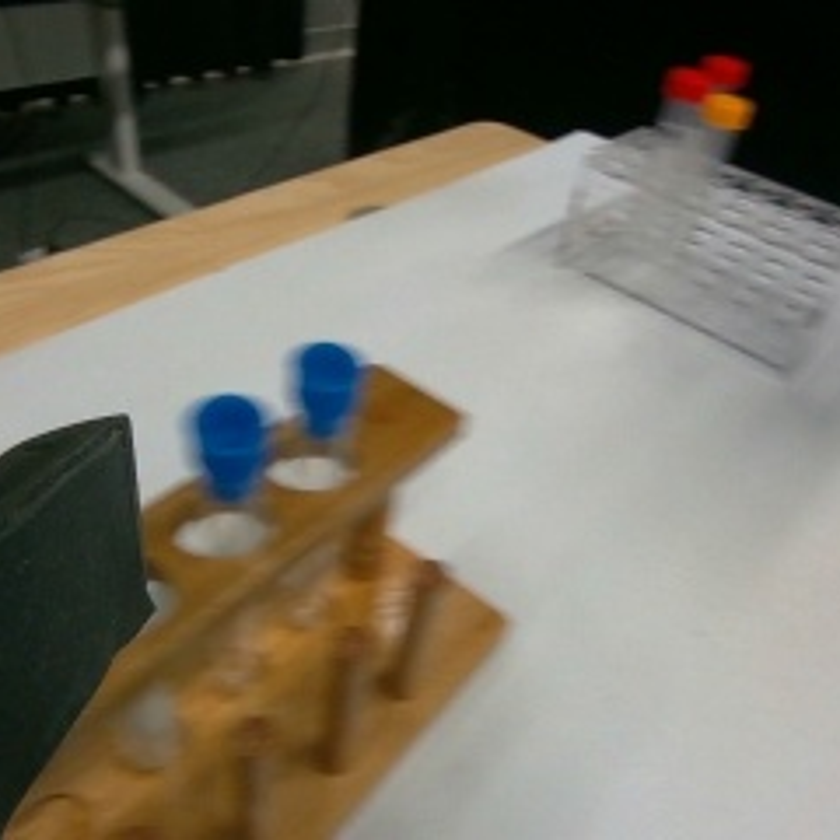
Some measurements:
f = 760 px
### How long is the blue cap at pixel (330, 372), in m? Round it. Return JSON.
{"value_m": 0.02}

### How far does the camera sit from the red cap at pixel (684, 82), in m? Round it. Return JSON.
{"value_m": 0.39}

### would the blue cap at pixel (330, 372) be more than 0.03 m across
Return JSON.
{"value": false}

